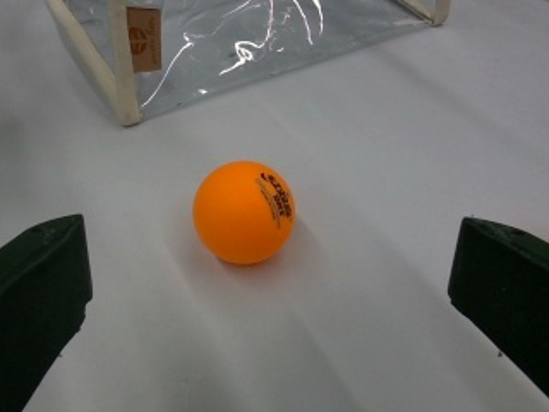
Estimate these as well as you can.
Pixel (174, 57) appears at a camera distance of 24 cm.
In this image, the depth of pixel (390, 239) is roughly 17 cm.
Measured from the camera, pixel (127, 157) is 19 cm away.
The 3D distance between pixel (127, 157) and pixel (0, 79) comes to 11 cm.
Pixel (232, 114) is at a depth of 21 cm.
